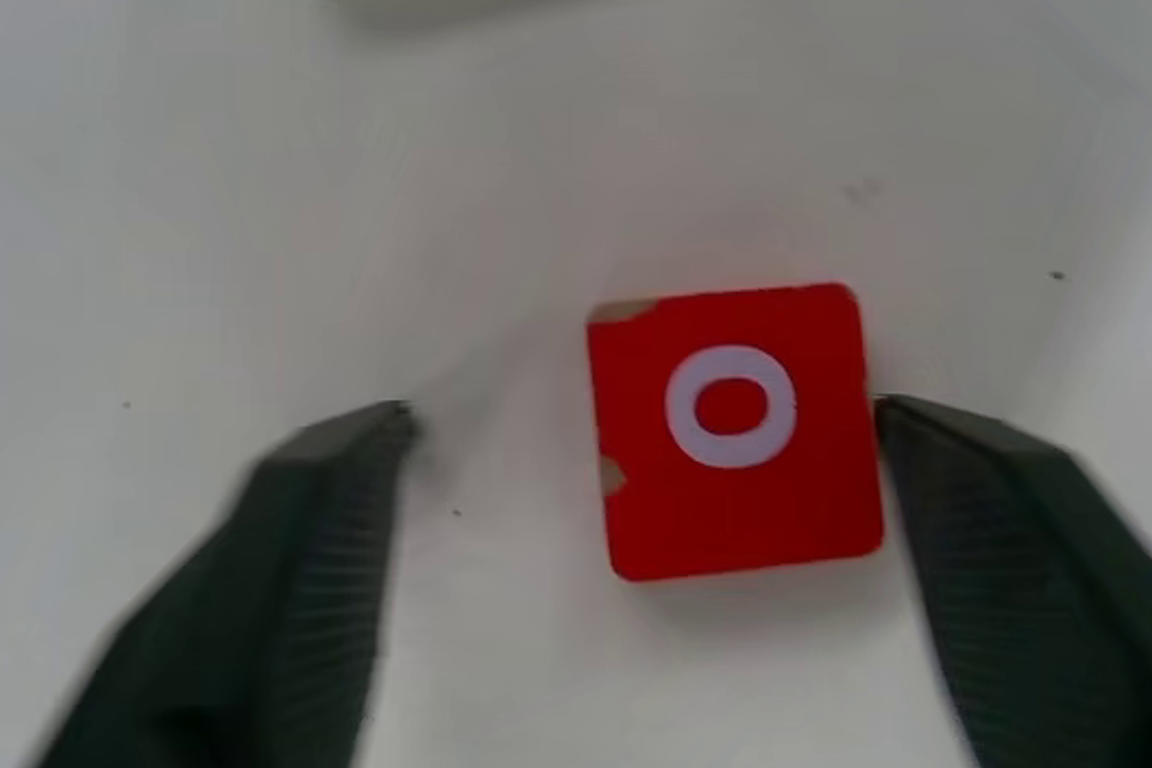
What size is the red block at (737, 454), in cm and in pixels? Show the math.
Actual size ≈ 3.1 cm
Edge pixels: (720, 295), (749, 567)
Apparent size = √((749 − 720)² + (567 − 295)²) = 274 px
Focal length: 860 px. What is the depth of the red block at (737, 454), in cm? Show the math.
Depth = focal length × actual size ÷ apparent size = 860 × 3.1 ÷ 274 = 9.7 cm
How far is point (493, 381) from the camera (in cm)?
10.7
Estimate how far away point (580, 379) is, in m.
0.108
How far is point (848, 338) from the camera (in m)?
0.097
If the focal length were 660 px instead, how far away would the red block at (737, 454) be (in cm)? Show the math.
Depth = focal length × actual size ÷ apparent size = 660 × 3.1 ÷ 274 = 7.5 cm
